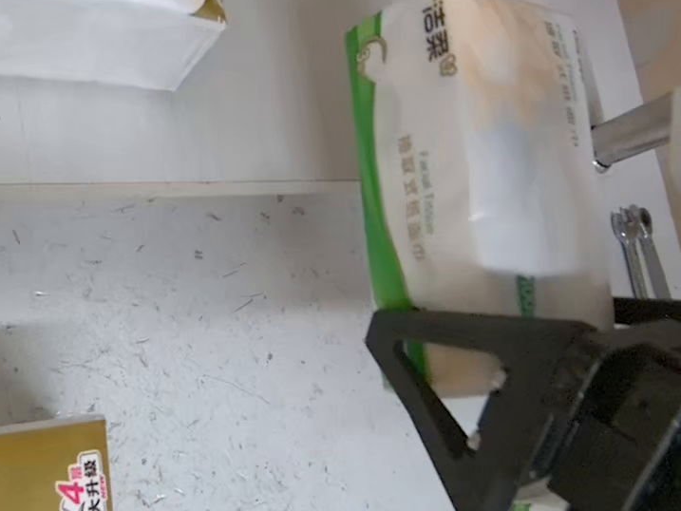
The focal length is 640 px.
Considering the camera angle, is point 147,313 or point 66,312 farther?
point 147,313

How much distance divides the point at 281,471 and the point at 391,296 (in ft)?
0.451

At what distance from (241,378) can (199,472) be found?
0.053 m

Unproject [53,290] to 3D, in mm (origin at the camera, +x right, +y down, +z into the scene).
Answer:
(-135, 14, 279)

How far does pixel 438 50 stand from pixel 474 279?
7.3cm

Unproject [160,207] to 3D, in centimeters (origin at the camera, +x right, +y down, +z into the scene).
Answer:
(-9.6, -2.4, 32.9)

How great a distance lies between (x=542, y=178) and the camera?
0.834 ft

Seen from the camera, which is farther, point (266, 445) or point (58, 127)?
point (266, 445)

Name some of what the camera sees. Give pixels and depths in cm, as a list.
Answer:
- white pack (477,160): 23.3 cm

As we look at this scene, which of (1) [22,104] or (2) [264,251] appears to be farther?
(2) [264,251]

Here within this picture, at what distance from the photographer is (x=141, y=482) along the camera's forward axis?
284mm

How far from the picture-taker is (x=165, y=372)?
12.09 inches

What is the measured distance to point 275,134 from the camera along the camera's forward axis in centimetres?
30.4

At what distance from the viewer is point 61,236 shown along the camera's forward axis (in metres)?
0.288

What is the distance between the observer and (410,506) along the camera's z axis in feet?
1.280

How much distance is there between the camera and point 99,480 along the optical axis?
0.204 metres

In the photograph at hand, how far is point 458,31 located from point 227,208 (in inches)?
6.33

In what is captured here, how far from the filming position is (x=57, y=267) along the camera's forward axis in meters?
0.283
